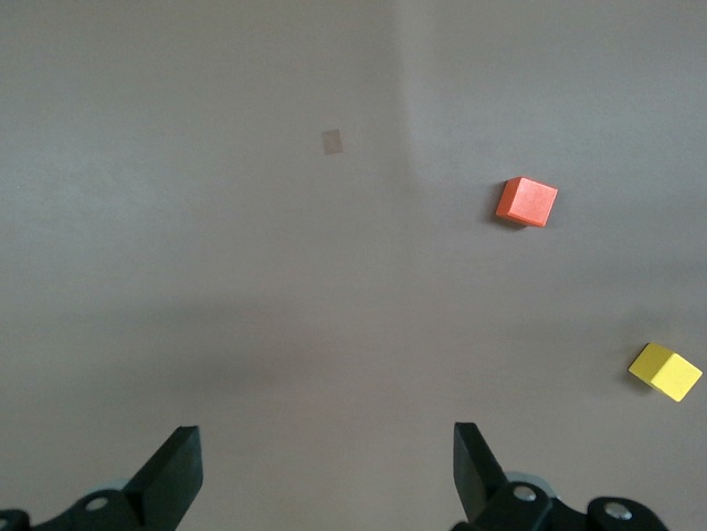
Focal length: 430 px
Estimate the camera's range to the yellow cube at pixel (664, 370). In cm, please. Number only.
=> 55.0
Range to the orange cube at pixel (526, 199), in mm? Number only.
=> 517
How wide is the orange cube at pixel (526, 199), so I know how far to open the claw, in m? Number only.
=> 0.061
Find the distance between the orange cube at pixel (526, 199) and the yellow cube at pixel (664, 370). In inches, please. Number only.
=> 11.5
